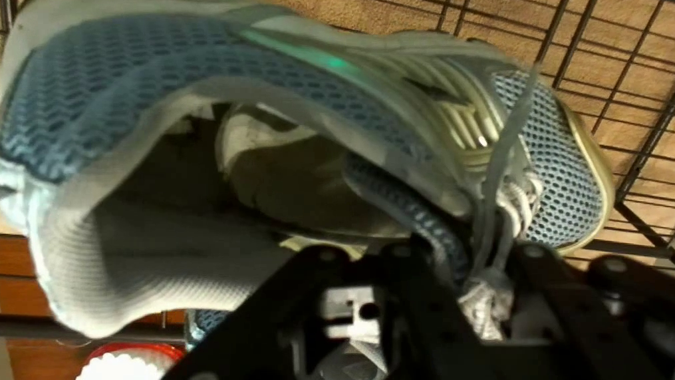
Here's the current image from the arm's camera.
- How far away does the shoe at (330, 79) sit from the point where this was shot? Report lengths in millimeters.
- 139mm
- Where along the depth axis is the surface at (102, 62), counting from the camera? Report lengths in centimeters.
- 12.9cm
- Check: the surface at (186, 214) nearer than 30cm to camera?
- yes
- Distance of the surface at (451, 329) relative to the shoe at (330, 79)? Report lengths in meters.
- 0.079m
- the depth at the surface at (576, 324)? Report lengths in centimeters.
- 9.0cm
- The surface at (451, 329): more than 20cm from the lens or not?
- no
